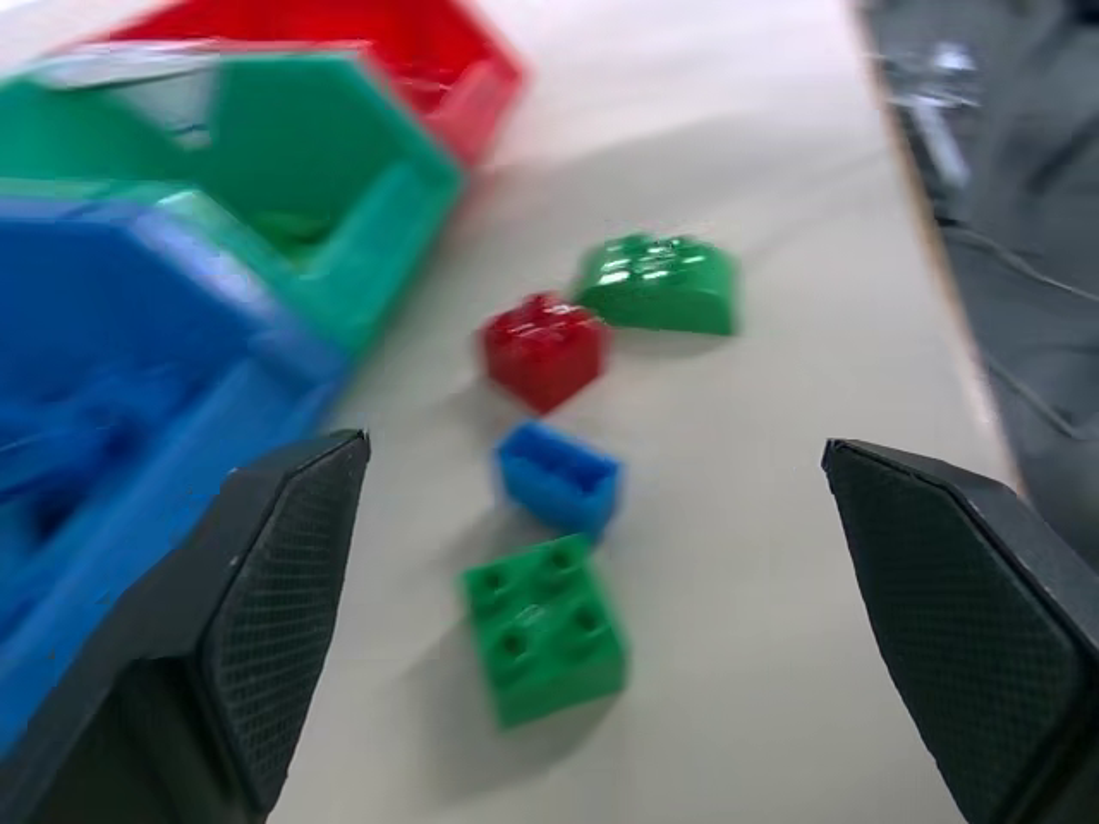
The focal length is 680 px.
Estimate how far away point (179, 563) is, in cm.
6.4
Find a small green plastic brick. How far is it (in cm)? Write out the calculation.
Pixel: (552, 644)
Edge pixels: (520, 555), (569, 704)
Apparent size = √((569 − 520)² + (704 − 555)²) = 157 px
Physical size ≈ 3.5 cm
Distance = focal length × physical size ÷ apparent size = 680 × 3.5 ÷ 157 = 15.2 cm
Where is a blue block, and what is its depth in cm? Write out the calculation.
Pixel: (555, 476)
Edge pixels: (497, 450), (615, 509)
Apparent size = √((615 − 497)² + (509 − 450)²) = 132 px
Physical size ≈ 3.6 cm
Distance = focal length × physical size ÷ apparent size = 680 × 3.6 ÷ 132 = 18.5 cm
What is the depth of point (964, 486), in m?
0.076
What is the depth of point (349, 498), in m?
0.095
